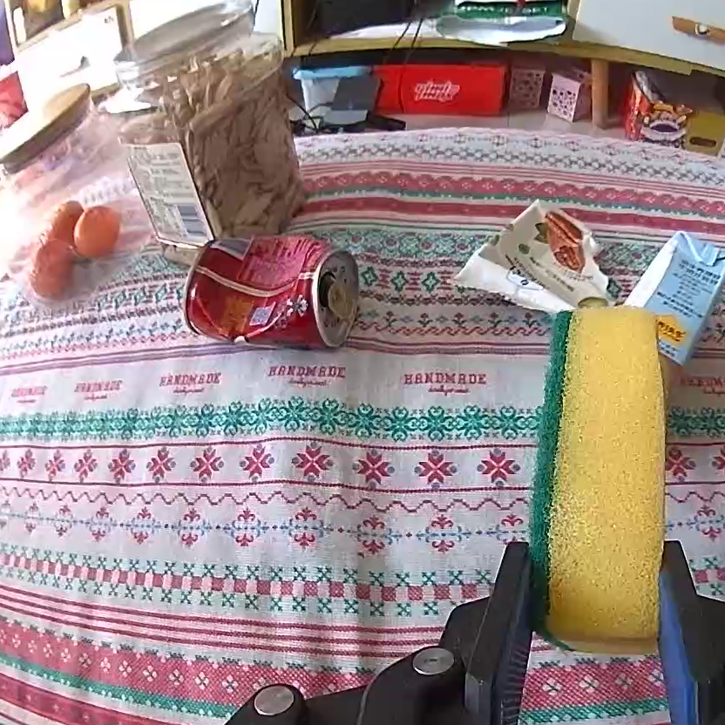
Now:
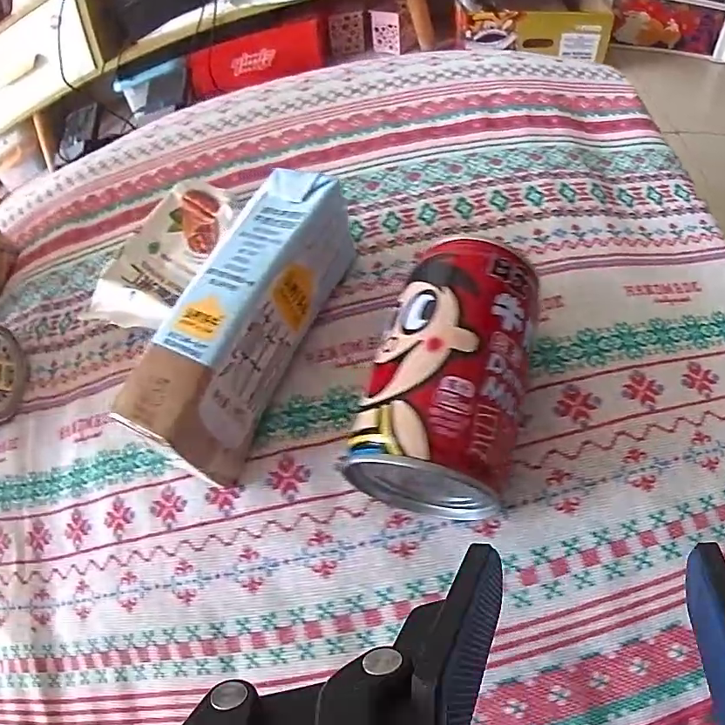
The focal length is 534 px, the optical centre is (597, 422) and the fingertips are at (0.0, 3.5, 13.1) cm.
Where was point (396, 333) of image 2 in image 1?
out of view
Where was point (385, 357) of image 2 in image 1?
out of view
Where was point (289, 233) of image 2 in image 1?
[714, 287]
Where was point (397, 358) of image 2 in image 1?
out of view
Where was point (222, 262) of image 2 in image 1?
[668, 291]
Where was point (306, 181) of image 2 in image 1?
[712, 251]
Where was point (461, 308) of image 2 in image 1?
out of view
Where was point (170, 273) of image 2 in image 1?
[541, 275]
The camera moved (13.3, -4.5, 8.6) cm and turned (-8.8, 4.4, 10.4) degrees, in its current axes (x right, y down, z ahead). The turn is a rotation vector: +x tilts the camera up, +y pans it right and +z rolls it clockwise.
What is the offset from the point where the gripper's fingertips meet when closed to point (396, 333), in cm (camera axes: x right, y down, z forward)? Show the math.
Same point in image 1: out of view, so can't triangulate
Depth by eye ≈ 15.5 cm
Right of the camera ≈ -6.2 cm
Down from the camera ≈ -2.7 cm
From the fingertips = (right, down, depth) - fingertips = (-6.2, -2.7, 15.5) - (0.0, 3.5, 13.1) = (-6.2, -6.2, 2.4) cm
Between the fingers? no
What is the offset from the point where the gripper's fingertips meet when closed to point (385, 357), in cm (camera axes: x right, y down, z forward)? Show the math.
Same point in image 1: out of view, so can't triangulate
Depth by eye ≈ 15.2 cm
Right of the camera ≈ -6.4 cm
Down from the camera ≈ -2.0 cm
From the fingertips = (right, down, depth) - fingertips = (-6.4, -2.0, 15.2) - (0.0, 3.5, 13.1) = (-6.4, -5.5, 2.1) cm
Between the fingers? no
